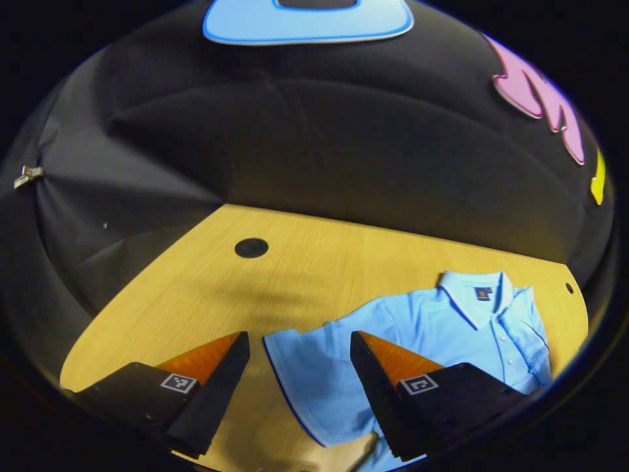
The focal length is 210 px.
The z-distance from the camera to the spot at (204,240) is 30.7 cm.
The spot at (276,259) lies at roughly 28.4 cm from the camera.
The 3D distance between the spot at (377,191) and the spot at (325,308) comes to 20.8 cm.
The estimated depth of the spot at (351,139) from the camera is 24.6 cm.
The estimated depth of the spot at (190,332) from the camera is 16.7 cm.
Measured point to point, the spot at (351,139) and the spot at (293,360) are 29.5 cm apart.
